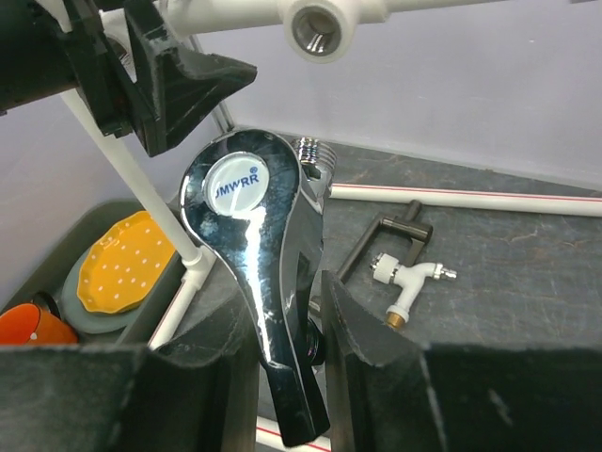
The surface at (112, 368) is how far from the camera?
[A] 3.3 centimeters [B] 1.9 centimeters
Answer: A
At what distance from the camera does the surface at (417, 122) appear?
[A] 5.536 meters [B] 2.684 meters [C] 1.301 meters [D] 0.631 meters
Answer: D
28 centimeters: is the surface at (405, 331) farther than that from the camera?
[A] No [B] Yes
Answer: B
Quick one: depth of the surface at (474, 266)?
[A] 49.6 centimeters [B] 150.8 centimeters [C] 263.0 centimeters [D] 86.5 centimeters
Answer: A
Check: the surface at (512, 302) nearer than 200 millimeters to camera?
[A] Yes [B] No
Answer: B
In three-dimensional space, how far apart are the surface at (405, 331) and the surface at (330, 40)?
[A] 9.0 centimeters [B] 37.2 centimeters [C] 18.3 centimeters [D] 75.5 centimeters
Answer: B
